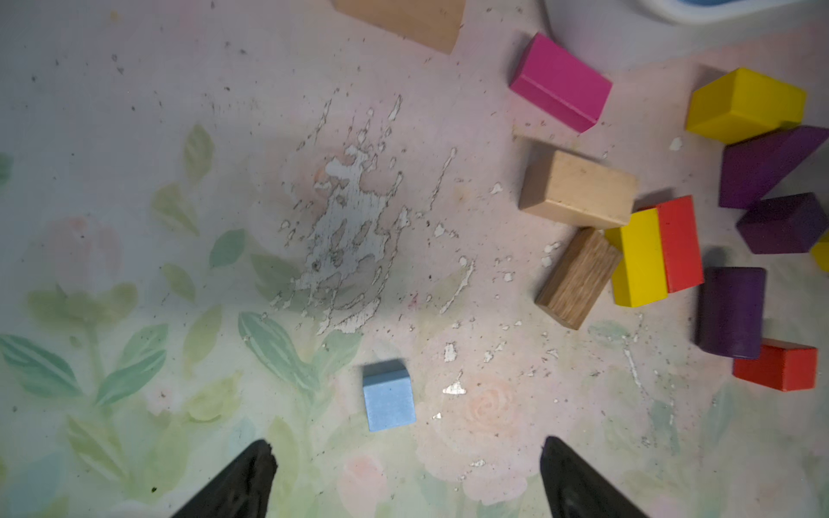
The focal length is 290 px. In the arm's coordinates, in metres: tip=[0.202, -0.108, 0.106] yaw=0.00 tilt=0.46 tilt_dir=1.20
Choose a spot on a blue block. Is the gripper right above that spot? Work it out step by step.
Blue block: pixel (387, 389)
Spot straight below the gripper: (379, 353)
Offset right in the image ≈ 0.003 m
Offset up in the image ≈ -0.018 m
Image right, in the arm's axes = (cos(yaw), sin(yaw)) = (cos(0.00), sin(0.00)) = (1.000, 0.000)
Image up, in the arm's axes = (-sin(yaw), cos(yaw)) = (0.000, 1.000)
Move = offset right * image right + offset up * image up = 0.003 * (1.000, 0.000) + (-0.018) * (0.000, 1.000) = (0.003, -0.018) m
Goal = tip + move = (0.202, -0.108) + (0.003, -0.018) = (0.205, -0.126) m
Distance to move = sqrt(0.003^2 + (-0.018)^2) = 0.018 m
Lined up (within 0.02 m)? 0.018 < 0.02, so yes
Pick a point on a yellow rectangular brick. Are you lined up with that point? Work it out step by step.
Yellow rectangular brick: pixel (640, 285)
Spot straight below the gripper: (379, 353)
Offset right in the image ≈ 0.178 m
Offset up in the image ≈ 0.040 m
Image right, in the arm's axes = (cos(yaw), sin(yaw)) = (cos(0.00), sin(0.00)) = (1.000, 0.000)
Image up, in the arm's axes = (-sin(yaw), cos(yaw)) = (0.000, 1.000)
Move = offset right * image right + offset up * image up = 0.178 * (1.000, 0.000) + 0.040 * (0.000, 1.000) = (0.178, 0.040) m
Goal = tip + move = (0.202, -0.108) + (0.178, 0.040) = (0.380, -0.068) m
Distance to move = sqrt(0.178^2 + 0.040^2) = 0.182 m
Lined up (within 0.02 m)? 0.182 >= 0.02, so no
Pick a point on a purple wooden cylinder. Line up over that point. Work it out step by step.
Purple wooden cylinder: pixel (735, 286)
Spot straight below the gripper: (379, 353)
Offset right in the image ≈ 0.242 m
Offset up in the image ≈ 0.039 m
Image right, in the arm's axes = (cos(yaw), sin(yaw)) = (cos(0.00), sin(0.00)) = (1.000, 0.000)
Image up, in the arm's axes = (-sin(yaw), cos(yaw)) = (0.000, 1.000)
Move = offset right * image right + offset up * image up = 0.242 * (1.000, 0.000) + 0.039 * (0.000, 1.000) = (0.242, 0.039) m
Goal = tip + move = (0.202, -0.108) + (0.242, 0.039) = (0.444, -0.069) m
Distance to move = sqrt(0.242^2 + 0.039^2) = 0.245 m
Lined up to begin with (within 0.02 m)? 0.245 >= 0.02, so no
